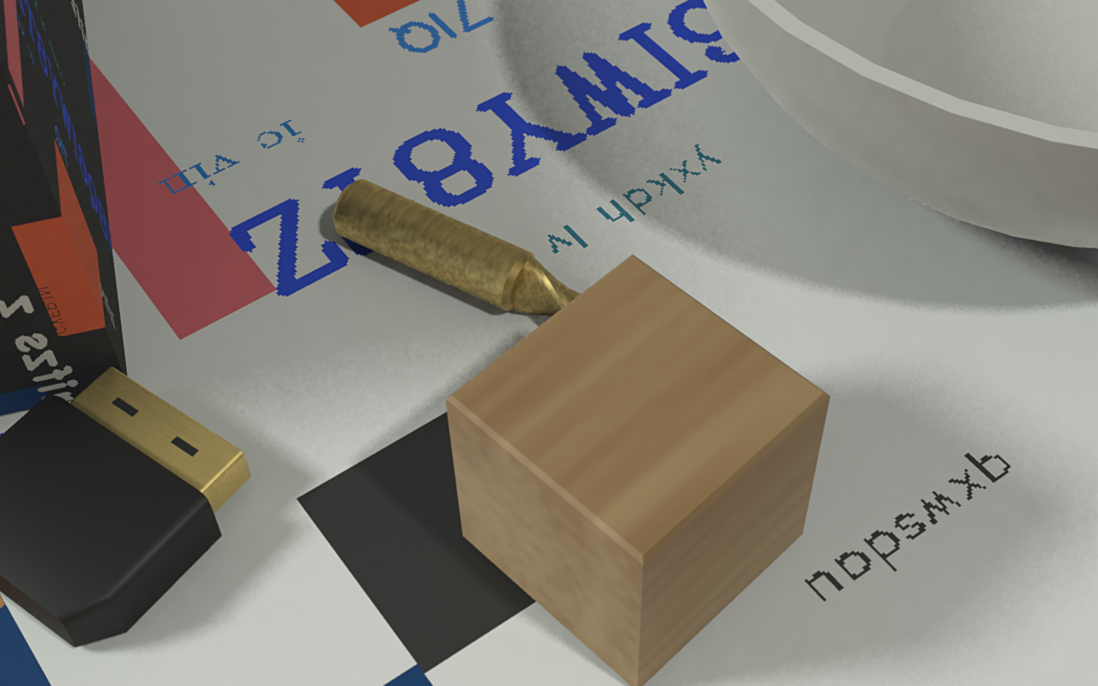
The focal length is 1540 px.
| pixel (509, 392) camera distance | 19.8 centimetres |
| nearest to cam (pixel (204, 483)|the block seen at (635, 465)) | the block seen at (635, 465) |
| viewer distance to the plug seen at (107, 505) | 21.8 centimetres |
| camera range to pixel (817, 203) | 26.6 centimetres |
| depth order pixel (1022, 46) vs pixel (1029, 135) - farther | pixel (1022, 46) |
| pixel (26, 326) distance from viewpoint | 22.7 centimetres |
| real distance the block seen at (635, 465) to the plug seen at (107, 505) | 7.8 centimetres |
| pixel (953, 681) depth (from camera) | 21.0 centimetres |
